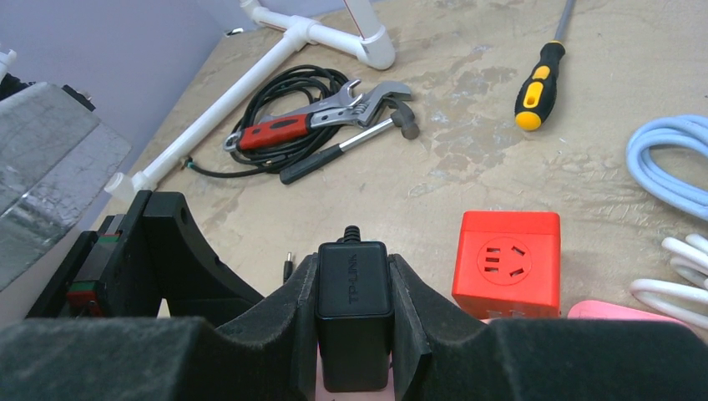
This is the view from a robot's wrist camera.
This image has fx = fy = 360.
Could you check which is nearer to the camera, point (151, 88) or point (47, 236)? Point (47, 236), I think.
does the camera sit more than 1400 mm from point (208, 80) no
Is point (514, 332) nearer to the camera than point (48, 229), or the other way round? Point (514, 332) is in front.
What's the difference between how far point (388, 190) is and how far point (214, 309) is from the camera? Around 181 mm deeper.
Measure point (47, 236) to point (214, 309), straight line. Around 118 mm.
